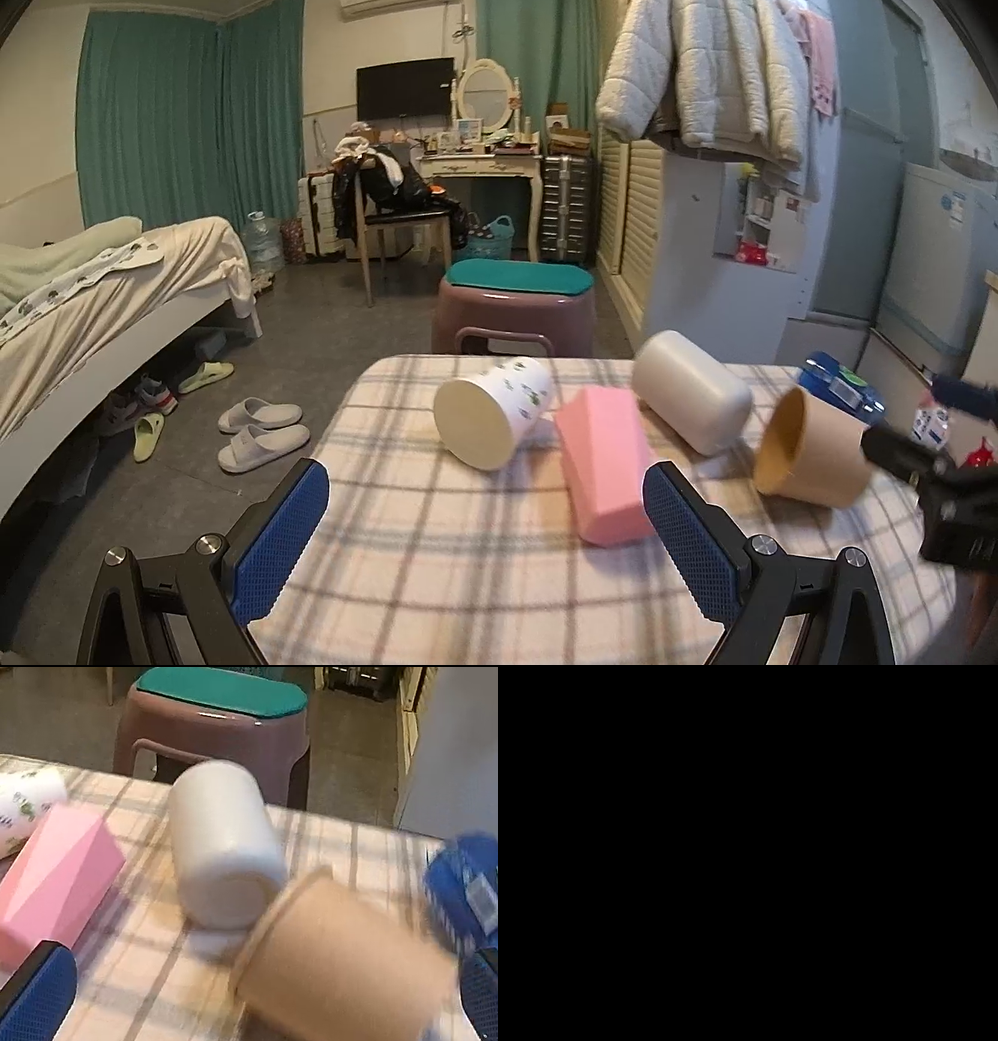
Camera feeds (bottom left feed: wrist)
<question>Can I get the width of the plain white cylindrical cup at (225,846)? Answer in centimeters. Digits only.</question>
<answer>6.8</answer>
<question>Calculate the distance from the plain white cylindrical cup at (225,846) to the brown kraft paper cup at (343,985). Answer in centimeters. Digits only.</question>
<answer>11.1</answer>
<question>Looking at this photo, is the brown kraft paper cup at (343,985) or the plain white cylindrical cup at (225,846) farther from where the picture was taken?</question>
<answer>plain white cylindrical cup</answer>
